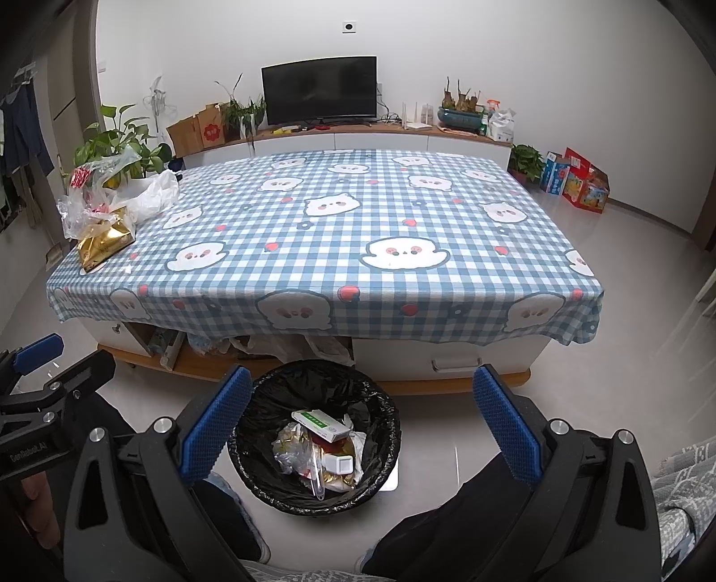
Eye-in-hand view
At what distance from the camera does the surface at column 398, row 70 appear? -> 132.8 centimeters
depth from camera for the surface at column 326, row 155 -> 72.5 centimeters
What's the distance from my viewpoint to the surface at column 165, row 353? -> 56.0 centimeters
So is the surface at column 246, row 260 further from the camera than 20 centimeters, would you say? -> yes
